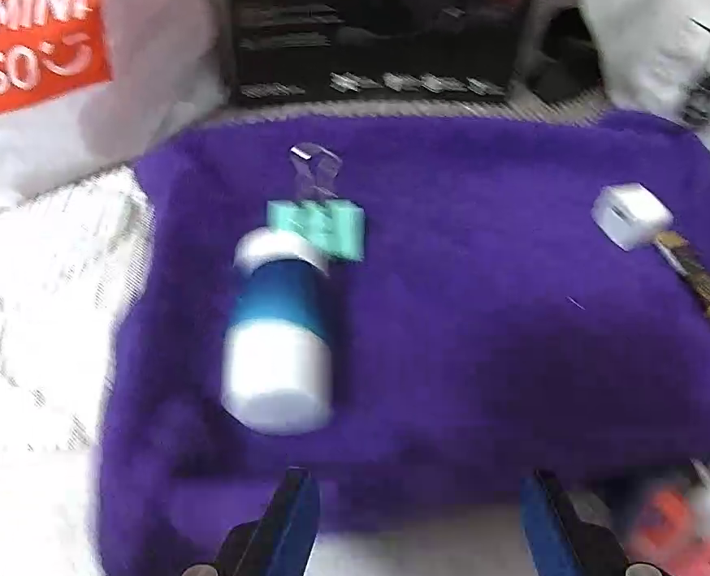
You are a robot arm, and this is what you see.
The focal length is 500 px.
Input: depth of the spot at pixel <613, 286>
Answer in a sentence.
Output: Relative to the camera, the spot at pixel <613, 286> sits at a depth of 9.4 in.
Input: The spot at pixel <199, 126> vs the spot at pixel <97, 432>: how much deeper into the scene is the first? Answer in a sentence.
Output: In this image, the spot at pixel <199, 126> is behind the spot at pixel <97, 432> by roughly 5.6 in.
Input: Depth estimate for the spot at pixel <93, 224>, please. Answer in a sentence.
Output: Along the camera's viewing axis, the spot at pixel <93, 224> is 10.9 in out.
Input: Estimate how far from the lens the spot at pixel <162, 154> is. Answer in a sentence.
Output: The photo places the spot at pixel <162, 154> at a depth of 10.0 in.
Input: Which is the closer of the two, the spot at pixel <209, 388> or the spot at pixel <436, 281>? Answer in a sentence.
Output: Measured from the camera, the closer of the spot at pixel <209, 388> and the spot at pixel <436, 281> is the spot at pixel <209, 388>.
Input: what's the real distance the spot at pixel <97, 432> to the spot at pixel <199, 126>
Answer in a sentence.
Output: The direct distance between the spot at pixel <97, 432> and the spot at pixel <199, 126> works out to 8.9 in.
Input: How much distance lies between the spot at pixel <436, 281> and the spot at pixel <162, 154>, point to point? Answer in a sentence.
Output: distance from the spot at pixel <436, 281> to the spot at pixel <162, 154> is roughly 6.4 in
